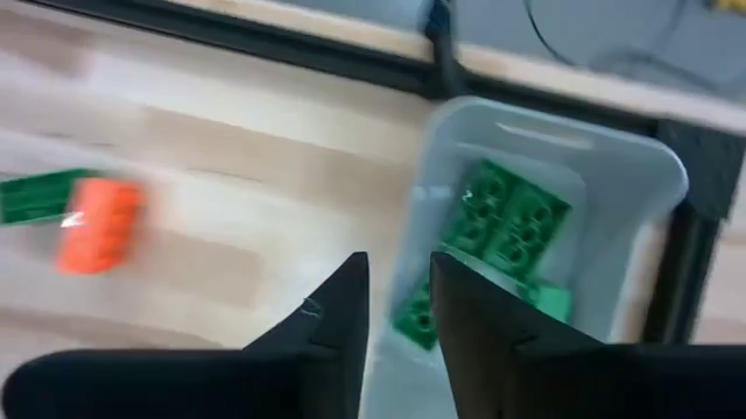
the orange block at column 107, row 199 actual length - 6.5 cm.
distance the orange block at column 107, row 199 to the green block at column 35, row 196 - 5.8 cm.
